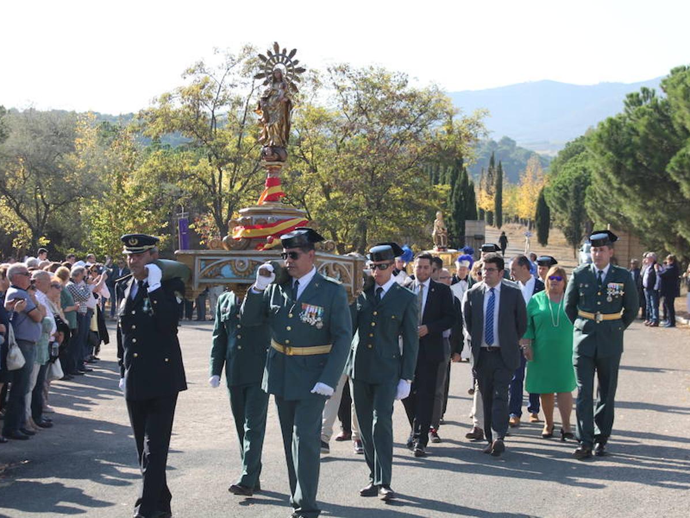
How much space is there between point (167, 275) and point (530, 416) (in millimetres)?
6331

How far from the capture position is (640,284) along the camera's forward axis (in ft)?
93.4

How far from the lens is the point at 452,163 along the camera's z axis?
123 feet

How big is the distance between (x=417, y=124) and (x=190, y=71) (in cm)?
968

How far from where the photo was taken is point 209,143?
116 ft

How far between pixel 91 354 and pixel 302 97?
2173 centimetres

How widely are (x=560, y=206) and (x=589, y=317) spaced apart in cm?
7317

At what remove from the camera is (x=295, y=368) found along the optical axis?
631cm

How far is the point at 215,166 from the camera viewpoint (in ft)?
116

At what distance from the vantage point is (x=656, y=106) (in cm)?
3372

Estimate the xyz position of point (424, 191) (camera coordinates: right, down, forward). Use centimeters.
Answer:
(328, -276, 3600)

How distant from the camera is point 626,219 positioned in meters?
41.9

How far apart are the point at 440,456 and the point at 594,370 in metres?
1.82

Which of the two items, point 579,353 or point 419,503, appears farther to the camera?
point 579,353

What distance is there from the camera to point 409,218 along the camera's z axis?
3587cm

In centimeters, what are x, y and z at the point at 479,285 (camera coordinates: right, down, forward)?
(146, 29, 944)

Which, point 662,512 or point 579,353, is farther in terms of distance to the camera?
point 579,353

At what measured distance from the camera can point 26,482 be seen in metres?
7.55

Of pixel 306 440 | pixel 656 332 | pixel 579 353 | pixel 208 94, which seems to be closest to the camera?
pixel 306 440

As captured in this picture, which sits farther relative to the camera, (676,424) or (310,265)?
(676,424)

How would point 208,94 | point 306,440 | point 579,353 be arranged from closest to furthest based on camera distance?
point 306,440, point 579,353, point 208,94

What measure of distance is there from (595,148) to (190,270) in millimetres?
30029

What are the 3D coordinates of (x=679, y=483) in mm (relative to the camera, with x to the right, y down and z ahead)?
(2930, 1963, 7672)
